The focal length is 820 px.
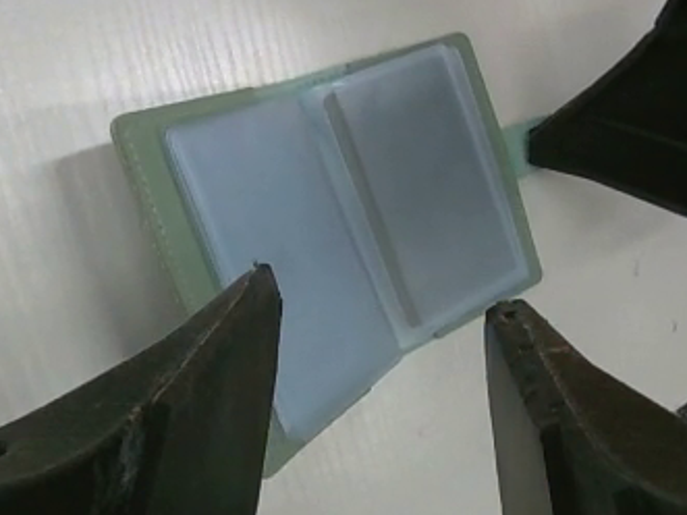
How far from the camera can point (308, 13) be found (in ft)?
0.915

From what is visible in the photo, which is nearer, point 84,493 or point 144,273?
point 84,493

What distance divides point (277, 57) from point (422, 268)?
0.089 m

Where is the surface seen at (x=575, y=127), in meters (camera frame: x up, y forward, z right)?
(0.049, 0.296, 0.087)

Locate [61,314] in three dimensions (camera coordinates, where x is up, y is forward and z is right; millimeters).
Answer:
(-16, 237, -79)

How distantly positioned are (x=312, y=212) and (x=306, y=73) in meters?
0.052

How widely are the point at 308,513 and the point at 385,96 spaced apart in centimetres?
14.3

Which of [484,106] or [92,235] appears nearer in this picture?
[92,235]

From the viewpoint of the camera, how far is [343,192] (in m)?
0.270

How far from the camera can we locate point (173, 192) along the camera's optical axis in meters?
0.228

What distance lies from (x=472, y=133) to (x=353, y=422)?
0.382 feet

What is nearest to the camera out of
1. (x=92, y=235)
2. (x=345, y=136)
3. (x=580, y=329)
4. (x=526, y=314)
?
(x=526, y=314)

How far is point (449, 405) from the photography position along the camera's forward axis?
0.987 ft

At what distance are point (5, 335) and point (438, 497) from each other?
0.517 ft

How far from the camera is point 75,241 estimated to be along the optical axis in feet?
0.785

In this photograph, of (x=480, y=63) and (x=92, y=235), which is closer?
(x=92, y=235)

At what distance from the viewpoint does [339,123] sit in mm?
273

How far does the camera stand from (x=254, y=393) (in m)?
0.130

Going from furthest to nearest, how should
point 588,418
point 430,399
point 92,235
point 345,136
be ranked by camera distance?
point 430,399, point 345,136, point 92,235, point 588,418

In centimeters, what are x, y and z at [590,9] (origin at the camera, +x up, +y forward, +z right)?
(11.0, 34.8, 11.0)

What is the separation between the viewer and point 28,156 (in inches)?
9.21

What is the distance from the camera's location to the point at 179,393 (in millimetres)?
100

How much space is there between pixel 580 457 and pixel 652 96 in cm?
22.1
